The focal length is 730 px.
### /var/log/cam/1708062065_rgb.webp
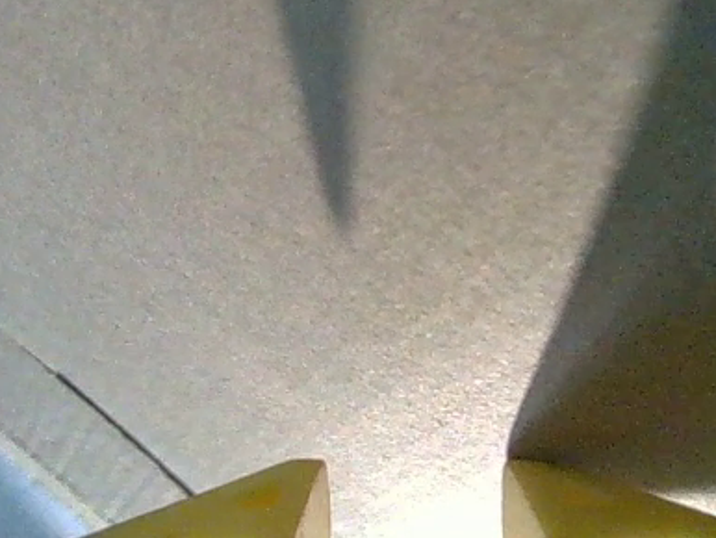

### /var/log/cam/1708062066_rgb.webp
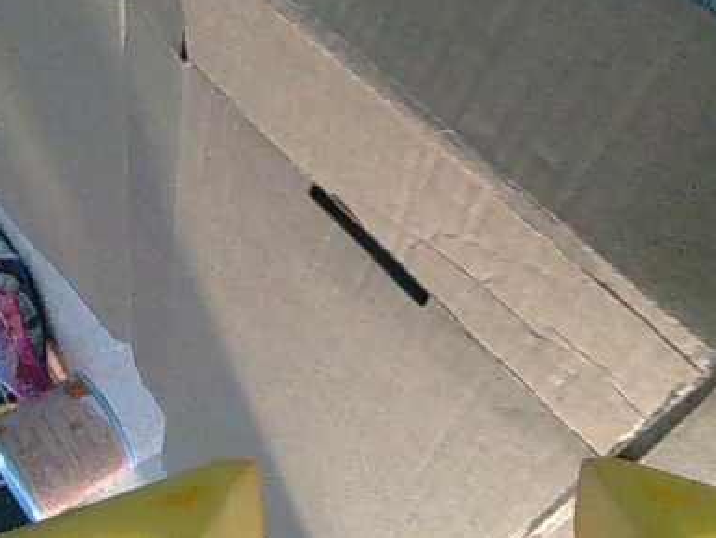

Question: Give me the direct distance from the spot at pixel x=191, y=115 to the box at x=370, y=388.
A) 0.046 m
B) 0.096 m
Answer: B

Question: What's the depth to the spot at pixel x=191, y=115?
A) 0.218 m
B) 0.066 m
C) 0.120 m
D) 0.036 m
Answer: A

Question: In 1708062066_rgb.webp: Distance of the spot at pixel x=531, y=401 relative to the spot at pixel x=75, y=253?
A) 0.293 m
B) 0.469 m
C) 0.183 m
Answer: A

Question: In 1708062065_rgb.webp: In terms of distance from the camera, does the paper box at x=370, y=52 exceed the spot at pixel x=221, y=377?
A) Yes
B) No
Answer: B

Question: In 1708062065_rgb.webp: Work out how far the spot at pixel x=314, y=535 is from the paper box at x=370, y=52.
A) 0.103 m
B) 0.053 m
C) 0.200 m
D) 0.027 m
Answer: B

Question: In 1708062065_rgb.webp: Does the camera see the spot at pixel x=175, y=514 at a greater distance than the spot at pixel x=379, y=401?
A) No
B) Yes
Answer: A

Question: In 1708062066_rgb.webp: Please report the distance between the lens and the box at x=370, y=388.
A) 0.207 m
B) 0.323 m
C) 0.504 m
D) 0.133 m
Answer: A

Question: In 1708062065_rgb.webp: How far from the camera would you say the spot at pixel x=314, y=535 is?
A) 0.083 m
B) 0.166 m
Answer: A

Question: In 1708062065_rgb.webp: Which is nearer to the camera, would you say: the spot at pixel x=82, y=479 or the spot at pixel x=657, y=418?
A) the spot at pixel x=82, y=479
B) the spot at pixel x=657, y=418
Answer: B

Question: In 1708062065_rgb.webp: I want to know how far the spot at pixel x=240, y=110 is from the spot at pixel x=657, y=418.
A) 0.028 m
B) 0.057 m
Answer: B

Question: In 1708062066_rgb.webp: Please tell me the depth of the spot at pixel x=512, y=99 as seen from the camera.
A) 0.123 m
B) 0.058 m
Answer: A

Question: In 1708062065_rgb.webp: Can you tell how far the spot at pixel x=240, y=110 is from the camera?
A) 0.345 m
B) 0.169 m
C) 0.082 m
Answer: C

